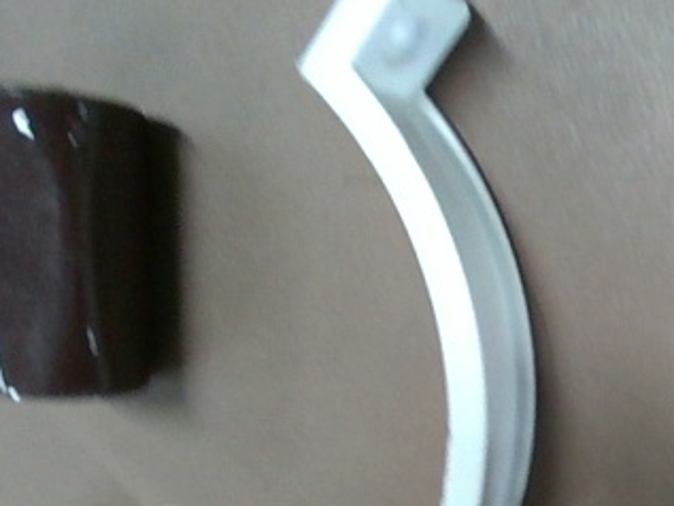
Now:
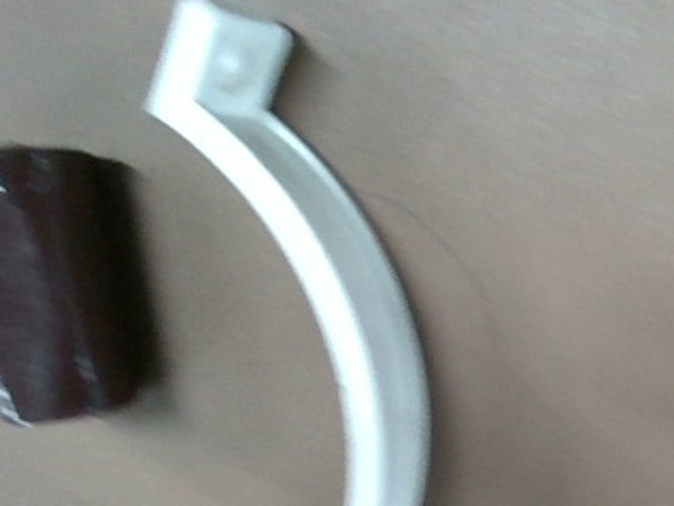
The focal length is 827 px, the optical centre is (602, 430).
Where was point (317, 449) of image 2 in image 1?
[335, 473]
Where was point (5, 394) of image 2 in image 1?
out of view
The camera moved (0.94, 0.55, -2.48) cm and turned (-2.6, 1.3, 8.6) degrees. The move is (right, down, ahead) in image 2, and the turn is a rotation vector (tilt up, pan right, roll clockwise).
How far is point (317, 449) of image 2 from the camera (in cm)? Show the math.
In image 1: (335, 473)
Lens distortion: small
With the camera's turn undone = (335, 473) rotated by (2.6, -1.3, -8.6) degrees = (322, 477)
Disparity in y = 477 - 449 = 28 px
Pixels from centre = 477 - 430 = 47 px
Depth = (focal length × move down - pixels from centre × move ahead) / disparity = (827 × 0.55 - 47 × (-2.48)) / 28 = (454.85 - (-116.56)) / 28 = 571.41 / 28 = 20.4 cm
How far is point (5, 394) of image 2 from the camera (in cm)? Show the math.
In image 1: out of view, so can't triangulate
Depth by eye ≈ 18.9 cm
